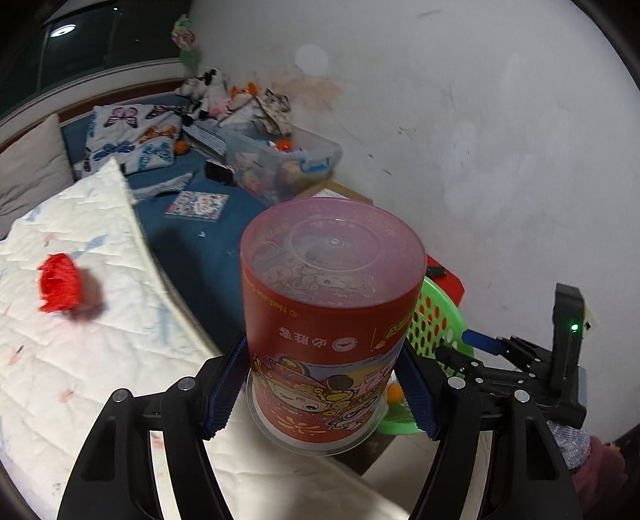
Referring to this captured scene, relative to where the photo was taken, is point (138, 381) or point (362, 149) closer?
point (138, 381)

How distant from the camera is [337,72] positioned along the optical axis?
722mm

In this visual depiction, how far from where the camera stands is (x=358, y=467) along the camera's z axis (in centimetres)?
35.4

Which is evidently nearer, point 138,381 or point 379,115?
point 138,381

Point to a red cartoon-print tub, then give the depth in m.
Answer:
(332,320), 0.058 m

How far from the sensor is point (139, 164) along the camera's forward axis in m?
0.911

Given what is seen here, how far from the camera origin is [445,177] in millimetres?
680

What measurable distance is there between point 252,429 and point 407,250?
0.172m

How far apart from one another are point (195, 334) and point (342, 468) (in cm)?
17.2

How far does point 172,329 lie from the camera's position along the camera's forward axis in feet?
0.628

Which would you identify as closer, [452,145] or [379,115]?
[452,145]

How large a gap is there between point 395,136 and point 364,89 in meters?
0.218

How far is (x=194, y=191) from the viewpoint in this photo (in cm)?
87.5

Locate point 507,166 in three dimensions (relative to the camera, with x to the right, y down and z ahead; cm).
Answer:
(56.3, -31.7, 52.5)

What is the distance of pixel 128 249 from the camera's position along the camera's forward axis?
0.236 m

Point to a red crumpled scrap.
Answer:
[58,286]

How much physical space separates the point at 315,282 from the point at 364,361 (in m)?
0.031

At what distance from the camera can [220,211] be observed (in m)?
0.811

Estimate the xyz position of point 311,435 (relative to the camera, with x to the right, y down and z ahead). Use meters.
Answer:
(-0.004, 0.083, 0.106)
